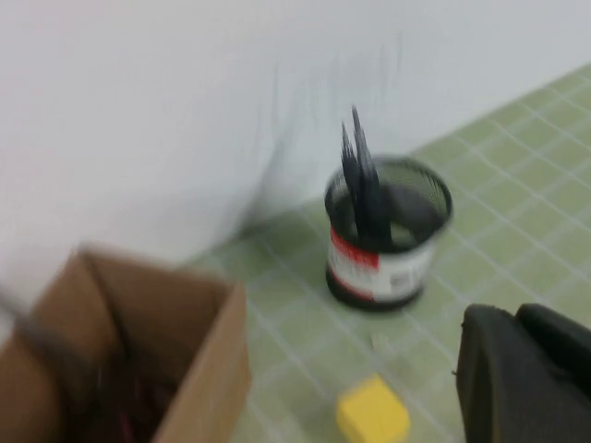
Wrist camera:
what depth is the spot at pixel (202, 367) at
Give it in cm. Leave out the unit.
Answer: 28.8
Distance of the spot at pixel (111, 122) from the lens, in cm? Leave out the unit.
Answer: 35.6
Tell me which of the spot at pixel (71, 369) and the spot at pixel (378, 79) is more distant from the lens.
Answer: spot at pixel (378, 79)
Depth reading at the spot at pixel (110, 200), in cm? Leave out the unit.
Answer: 40.4
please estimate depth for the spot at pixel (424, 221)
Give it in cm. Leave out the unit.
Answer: 40.6
